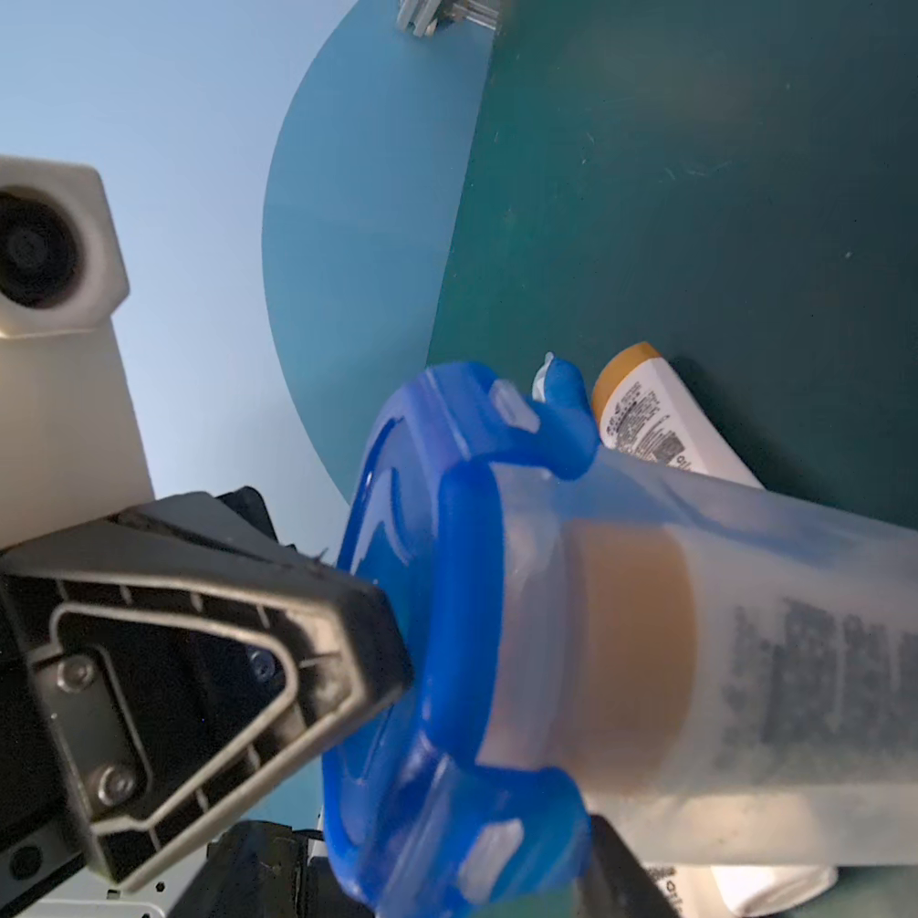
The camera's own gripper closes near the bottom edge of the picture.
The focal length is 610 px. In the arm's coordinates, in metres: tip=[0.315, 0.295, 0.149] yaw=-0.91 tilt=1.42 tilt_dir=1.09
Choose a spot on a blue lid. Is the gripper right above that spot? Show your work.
Blue lid: at (474, 589)
Spot straight below the gripper: (407, 862)
Offset right in the image ≈ 0.036 m
Offset up in the image ≈ 0.024 m
Image right, in the arm's axes = (cos(yaw), sin(yaw)) = (cos(-0.91), sin(-0.91)) = (0.614, -0.790)
Image up, in the arm's axes = (-sin(yaw), cos(yaw)) = (0.790, 0.614)
Move = offset right × image right + offset up × image up = 0.036 × (0.614, -0.790) + 0.024 × (0.790, 0.614) = (0.041, -0.014) m
Target = tip + move = (0.315, 0.295) + (0.041, -0.014) = (0.356, 0.281) m
Length of the move = √(0.041² + (-0.014)²) = 0.043 m
Lined up (within 0.02 m)? 0.043 ≥ 0.02, so no
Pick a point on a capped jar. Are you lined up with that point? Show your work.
Capped jar: at (758, 825)
Spot straight below the gripper: (407, 862)
Offset right in the image ≈ 0.011 m
Offset up in the image ≈ 0.007 m
Image right, in the arm's axes = (cos(yaw), sin(yaw)) = (cos(-0.91), sin(-0.91)) = (0.614, -0.790)
Image up, in the arm's axes = (-sin(yaw), cos(yaw)) = (0.790, 0.614)
Move = offset right × image right + offset up × image up = 0.011 × (0.614, -0.790) + 0.007 × (0.790, 0.614) = (0.012, -0.004) m
Target = tip + move = (0.315, 0.295) + (0.012, -0.004) = (0.327, 0.291) m
Length of the move = √(0.012² + (-0.004)²) = 0.013 m
Lined up (within 0.02 m)? 0.013 < 0.02, so yes
